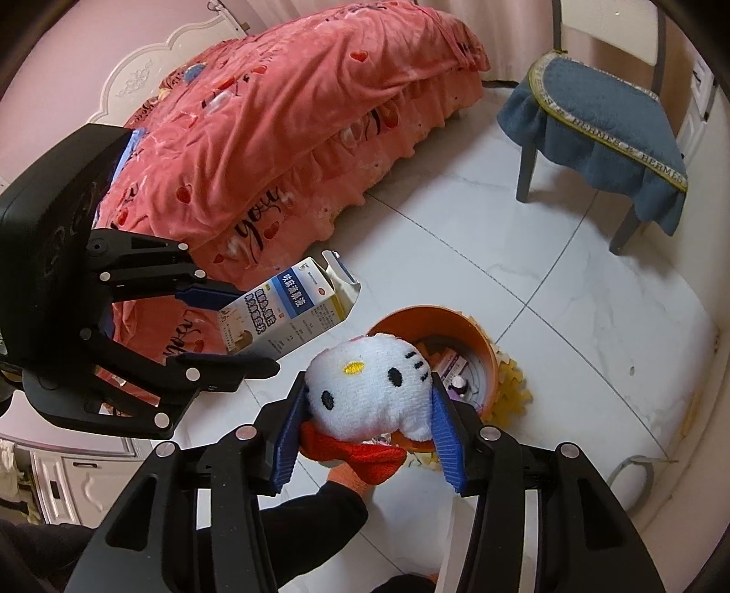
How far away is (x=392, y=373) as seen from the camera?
97 mm

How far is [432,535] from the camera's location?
0.545 metres

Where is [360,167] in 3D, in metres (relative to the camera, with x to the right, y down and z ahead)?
(-0.010, -0.418, 0.759)

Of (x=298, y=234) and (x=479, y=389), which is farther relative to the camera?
(x=298, y=234)

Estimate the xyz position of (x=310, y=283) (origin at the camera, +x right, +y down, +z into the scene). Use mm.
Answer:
(-27, -13, 141)

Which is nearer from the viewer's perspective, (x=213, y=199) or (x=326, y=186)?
(x=213, y=199)

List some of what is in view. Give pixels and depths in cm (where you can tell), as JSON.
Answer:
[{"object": "white cat plush", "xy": [369, 387], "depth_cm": 9.5}, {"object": "orange bin", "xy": [429, 320]}, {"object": "yellow foam mat", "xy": [510, 392], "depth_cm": 57.6}, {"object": "pink cover", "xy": [295, 127], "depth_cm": 52.3}]

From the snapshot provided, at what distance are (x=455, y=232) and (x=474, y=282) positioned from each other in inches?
6.74

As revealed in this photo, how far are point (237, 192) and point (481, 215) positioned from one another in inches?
26.92

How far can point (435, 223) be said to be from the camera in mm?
823

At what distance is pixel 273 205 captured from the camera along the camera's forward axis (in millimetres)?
661

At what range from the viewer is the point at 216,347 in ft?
2.799

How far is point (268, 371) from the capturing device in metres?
0.134

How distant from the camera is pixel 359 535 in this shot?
23.85 inches

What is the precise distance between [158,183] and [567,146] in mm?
935

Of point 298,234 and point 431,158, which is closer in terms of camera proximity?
point 298,234

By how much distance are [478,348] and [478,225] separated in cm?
43.6

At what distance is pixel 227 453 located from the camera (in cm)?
6.3
